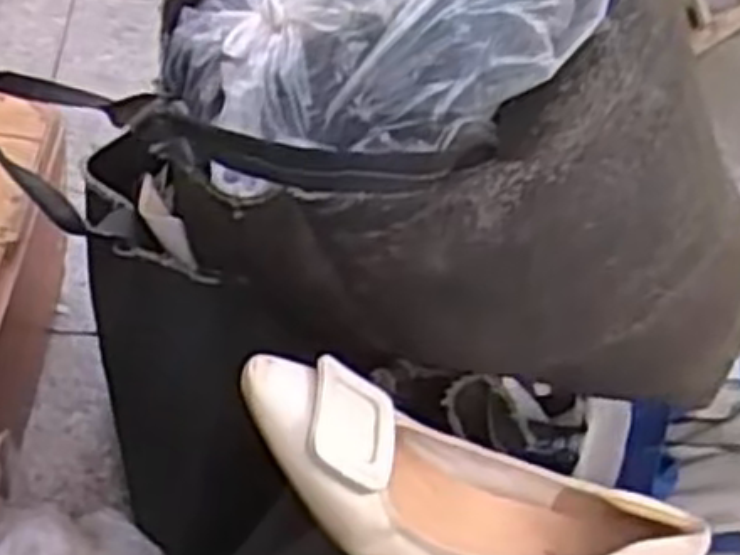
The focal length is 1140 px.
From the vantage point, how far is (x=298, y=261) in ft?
1.873

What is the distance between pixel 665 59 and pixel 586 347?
0.146 m

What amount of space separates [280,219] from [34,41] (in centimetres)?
92.4

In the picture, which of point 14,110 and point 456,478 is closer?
point 456,478

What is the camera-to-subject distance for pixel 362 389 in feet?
1.742

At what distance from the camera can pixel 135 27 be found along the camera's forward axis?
1.318m

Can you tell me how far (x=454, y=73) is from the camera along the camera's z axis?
502 mm

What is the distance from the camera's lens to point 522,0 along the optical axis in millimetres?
512

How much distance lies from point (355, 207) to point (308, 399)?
0.087 m

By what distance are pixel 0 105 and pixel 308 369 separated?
0.431 m

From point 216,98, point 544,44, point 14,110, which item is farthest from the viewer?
point 14,110

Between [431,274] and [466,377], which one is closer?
[431,274]

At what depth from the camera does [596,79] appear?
553 millimetres

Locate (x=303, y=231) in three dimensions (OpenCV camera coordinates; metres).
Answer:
(-0.032, -0.022, 0.534)

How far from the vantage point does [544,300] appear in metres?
0.574

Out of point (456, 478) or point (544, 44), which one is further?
point (456, 478)

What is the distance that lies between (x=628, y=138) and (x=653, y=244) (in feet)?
0.189

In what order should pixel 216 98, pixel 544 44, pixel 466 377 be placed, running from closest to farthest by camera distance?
pixel 544 44 → pixel 216 98 → pixel 466 377

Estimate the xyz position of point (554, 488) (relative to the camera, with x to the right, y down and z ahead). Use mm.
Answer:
(88, 104, 586)

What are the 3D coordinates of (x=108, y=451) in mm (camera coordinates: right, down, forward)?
(-201, 134, 856)

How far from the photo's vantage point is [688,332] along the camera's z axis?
62.4cm

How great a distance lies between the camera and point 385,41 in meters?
0.511

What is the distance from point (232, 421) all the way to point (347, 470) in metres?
0.186
